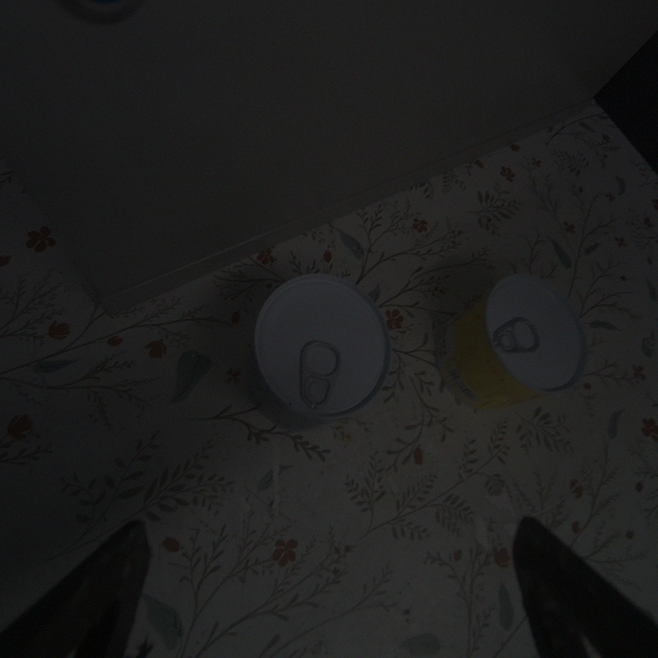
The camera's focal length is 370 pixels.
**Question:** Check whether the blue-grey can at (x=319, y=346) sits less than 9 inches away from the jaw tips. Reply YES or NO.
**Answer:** YES

